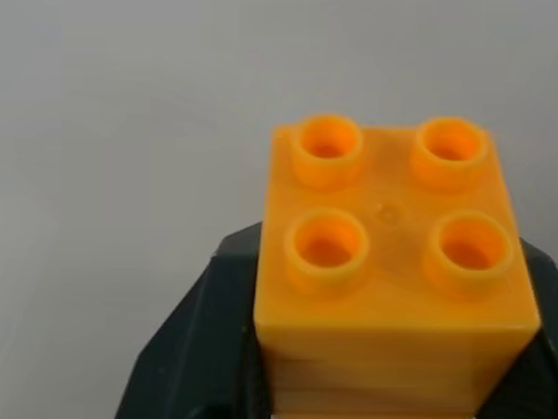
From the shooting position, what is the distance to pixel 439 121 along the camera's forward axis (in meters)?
0.075

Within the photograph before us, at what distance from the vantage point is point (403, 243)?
0.068m

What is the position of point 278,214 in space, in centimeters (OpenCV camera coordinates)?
(0.0, 0.1, 7.3)

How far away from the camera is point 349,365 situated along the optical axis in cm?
6.7

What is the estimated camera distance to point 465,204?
2.80 inches

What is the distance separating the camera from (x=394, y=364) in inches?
2.61

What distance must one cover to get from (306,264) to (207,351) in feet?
0.047

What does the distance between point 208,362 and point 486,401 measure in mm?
39

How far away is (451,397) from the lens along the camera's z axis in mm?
72

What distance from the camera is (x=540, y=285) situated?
0.223 feet

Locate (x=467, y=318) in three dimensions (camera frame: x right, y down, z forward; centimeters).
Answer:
(2.1, 1.2, 6.1)

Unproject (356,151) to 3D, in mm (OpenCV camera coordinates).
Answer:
(10, -8, 72)

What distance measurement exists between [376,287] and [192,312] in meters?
0.023

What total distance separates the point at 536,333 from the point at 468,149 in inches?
1.07

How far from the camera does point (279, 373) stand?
0.070 meters

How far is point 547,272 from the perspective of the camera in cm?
7.1

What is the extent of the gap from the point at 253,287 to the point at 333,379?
1.6cm

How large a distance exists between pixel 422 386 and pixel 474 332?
0.044 ft
